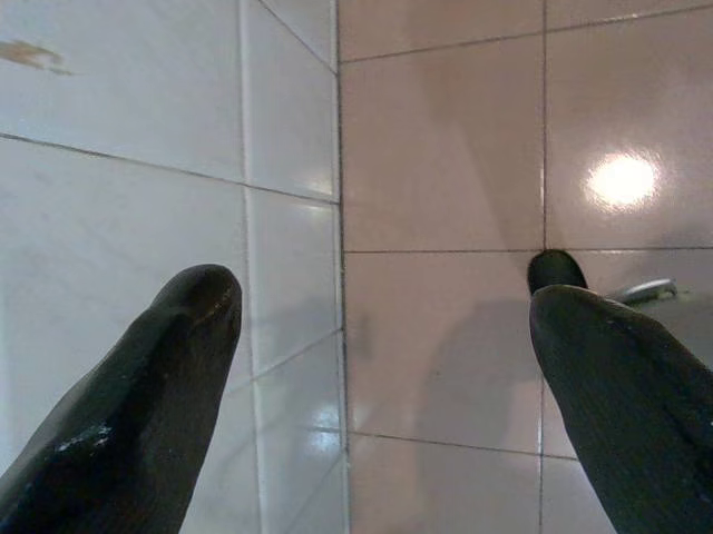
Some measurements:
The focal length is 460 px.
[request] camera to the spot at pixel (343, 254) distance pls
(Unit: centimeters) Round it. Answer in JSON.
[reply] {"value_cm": 70}
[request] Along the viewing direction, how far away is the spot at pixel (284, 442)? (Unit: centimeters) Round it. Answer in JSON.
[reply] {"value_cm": 55}
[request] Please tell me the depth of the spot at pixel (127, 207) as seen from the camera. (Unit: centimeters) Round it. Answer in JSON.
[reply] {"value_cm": 31}
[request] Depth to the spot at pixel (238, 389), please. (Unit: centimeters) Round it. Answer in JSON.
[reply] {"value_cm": 46}
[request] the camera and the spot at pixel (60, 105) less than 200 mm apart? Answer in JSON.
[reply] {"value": false}
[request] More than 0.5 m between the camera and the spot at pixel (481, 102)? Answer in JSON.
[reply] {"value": true}
